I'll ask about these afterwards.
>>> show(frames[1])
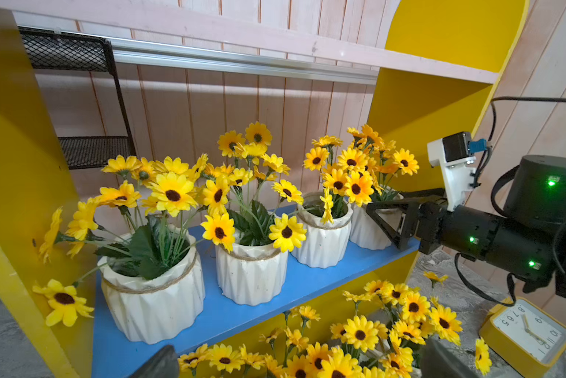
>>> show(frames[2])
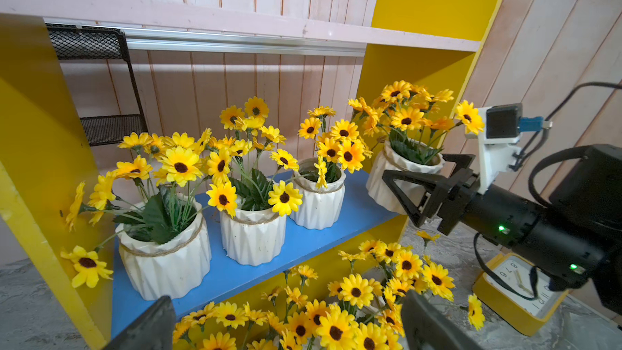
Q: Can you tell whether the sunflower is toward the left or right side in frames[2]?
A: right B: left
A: B
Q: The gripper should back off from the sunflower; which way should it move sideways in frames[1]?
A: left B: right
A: B
